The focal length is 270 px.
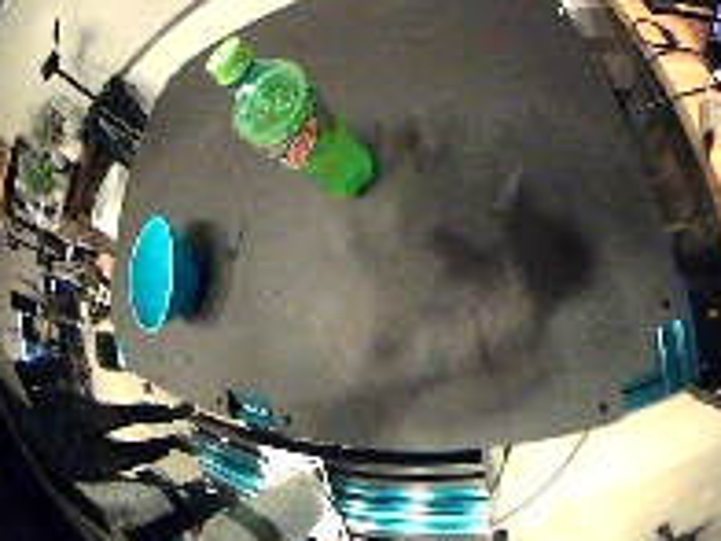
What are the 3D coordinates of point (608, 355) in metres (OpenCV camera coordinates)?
(0.237, 0.106, 0.211)

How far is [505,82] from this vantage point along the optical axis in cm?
28.3

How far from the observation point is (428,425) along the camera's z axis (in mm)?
287

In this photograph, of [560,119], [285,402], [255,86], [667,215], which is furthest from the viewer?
[667,215]

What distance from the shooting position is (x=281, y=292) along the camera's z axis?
38.5 cm

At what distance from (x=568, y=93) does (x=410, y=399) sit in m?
0.430

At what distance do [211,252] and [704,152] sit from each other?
78.3 cm

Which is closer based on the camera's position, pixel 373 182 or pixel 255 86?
pixel 255 86

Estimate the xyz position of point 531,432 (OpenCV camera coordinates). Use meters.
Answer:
(0.156, 0.180, 0.240)

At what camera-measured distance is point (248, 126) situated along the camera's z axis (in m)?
0.201

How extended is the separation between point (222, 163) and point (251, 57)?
0.371 meters

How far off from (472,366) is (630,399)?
0.586 ft

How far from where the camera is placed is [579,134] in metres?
0.236

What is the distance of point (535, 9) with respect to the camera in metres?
0.265

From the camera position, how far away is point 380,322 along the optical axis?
321 mm

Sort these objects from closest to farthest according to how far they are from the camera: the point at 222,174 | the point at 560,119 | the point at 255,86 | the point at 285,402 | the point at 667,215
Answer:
the point at 255,86, the point at 560,119, the point at 285,402, the point at 222,174, the point at 667,215

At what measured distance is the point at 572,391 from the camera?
226 mm

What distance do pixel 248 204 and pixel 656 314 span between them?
564 millimetres

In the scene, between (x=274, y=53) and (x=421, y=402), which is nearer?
(x=421, y=402)

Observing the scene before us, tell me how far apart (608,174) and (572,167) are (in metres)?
0.047

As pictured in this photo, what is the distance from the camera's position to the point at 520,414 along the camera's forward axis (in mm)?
247

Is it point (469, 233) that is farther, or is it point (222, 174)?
point (222, 174)

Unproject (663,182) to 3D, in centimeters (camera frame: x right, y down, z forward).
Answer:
(124.5, -29.7, 66.0)
